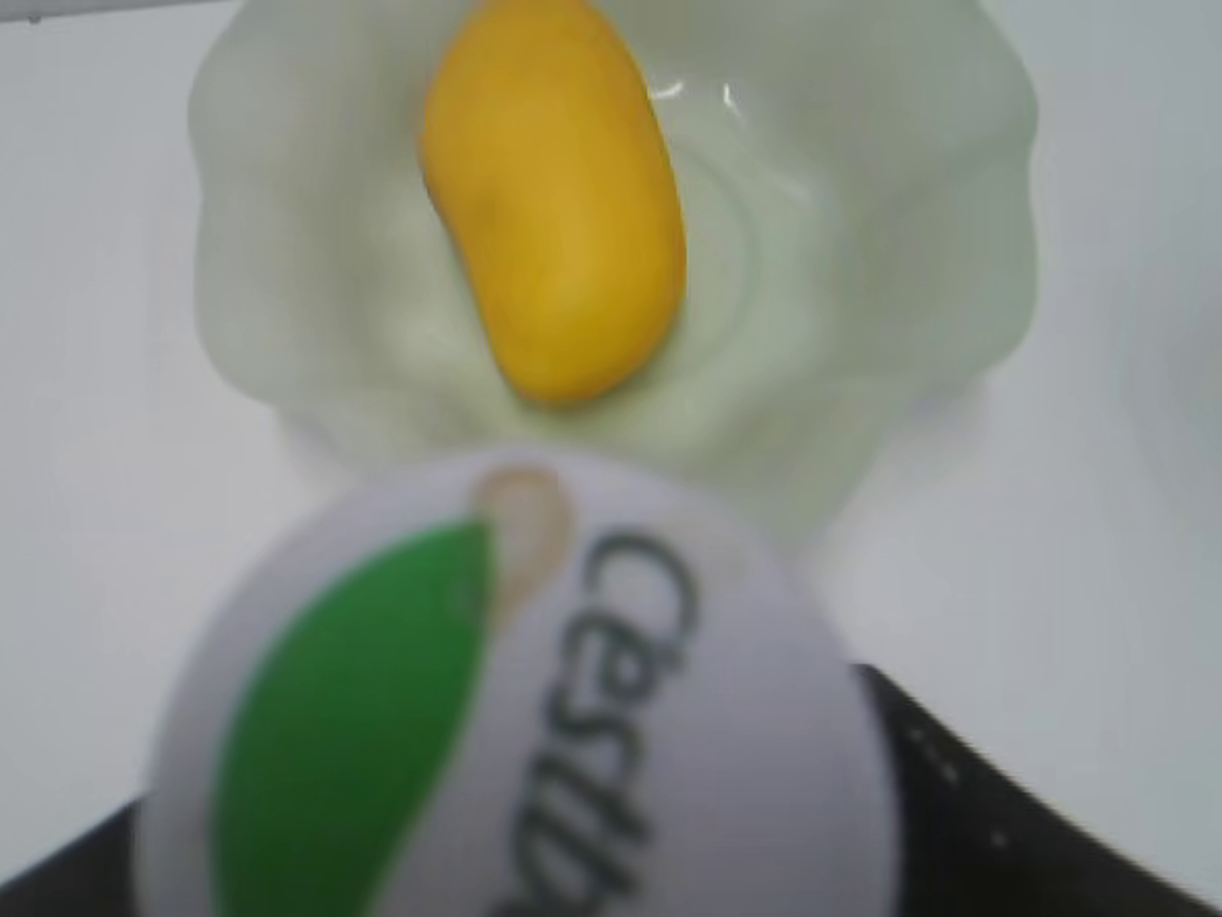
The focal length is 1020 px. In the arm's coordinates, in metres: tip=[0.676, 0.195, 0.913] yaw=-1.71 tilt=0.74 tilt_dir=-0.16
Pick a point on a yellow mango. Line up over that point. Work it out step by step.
Yellow mango: pixel (542, 144)
Spot straight below the gripper: (556, 793)
Gap right in the image ≈ -0.007 m
Gap up in the image ≈ 0.141 m
Image right, in the arm's axes = (cos(yaw), sin(yaw)) = (cos(-1.71), sin(-1.71)) = (-0.139, -0.990)
Image up, in the arm's axes = (-sin(yaw), cos(yaw)) = (0.990, -0.139)
Move = gap right × image right + gap up × image up = -0.007 × (-0.139, -0.990) + 0.141 × (0.990, -0.139) = (0.141, -0.013) m
Goal = tip + move = (0.676, 0.195) + (0.141, -0.013) = (0.817, 0.182) m
Distance to move = √(0.141² + (-0.013)²) = 0.142 m
Already lined up (within 0.02 m)? 0.142 ≥ 0.02, so no
